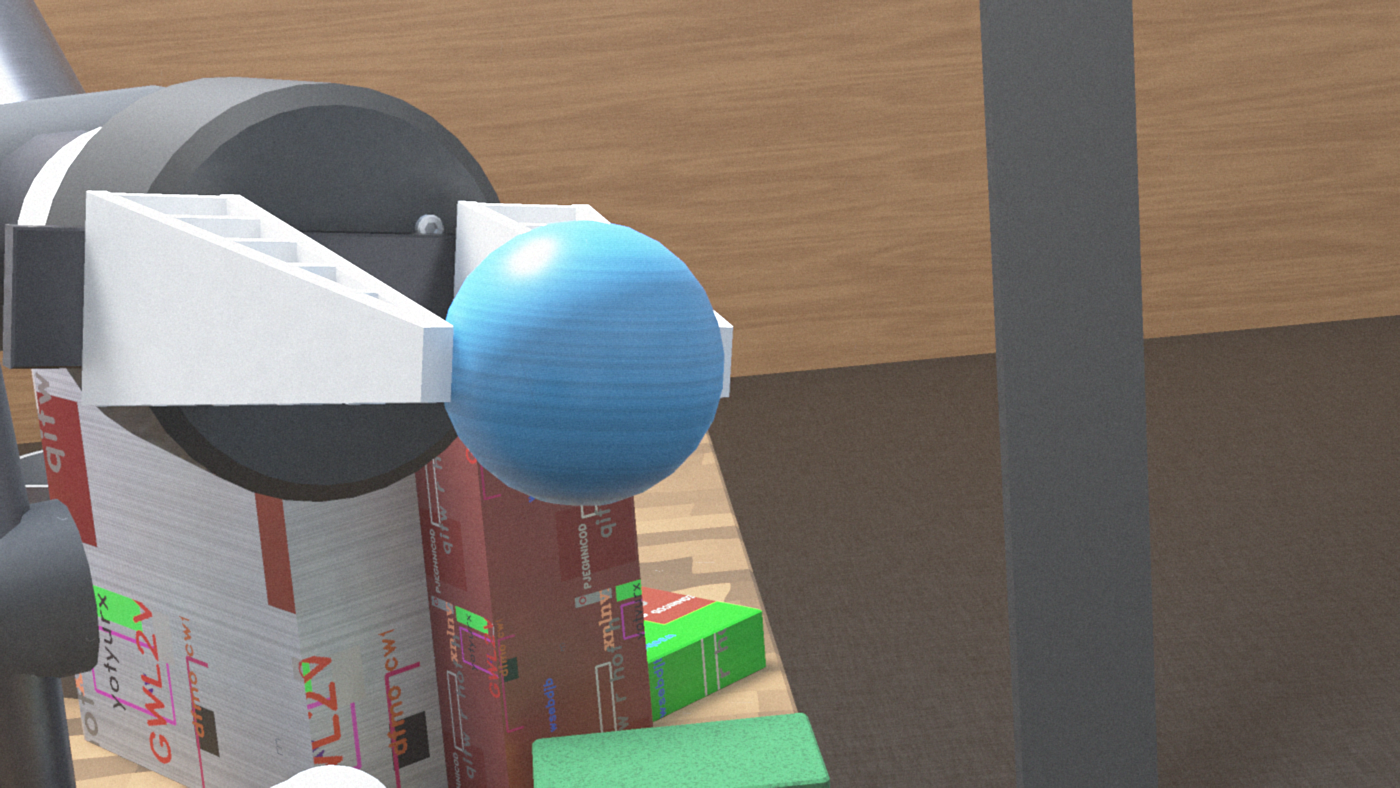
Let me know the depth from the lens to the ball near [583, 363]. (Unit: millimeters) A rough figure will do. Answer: 317 millimeters.
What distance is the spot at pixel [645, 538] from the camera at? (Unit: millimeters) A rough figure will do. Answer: 1195 millimeters.
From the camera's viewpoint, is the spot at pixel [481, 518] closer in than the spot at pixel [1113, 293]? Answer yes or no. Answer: Yes.
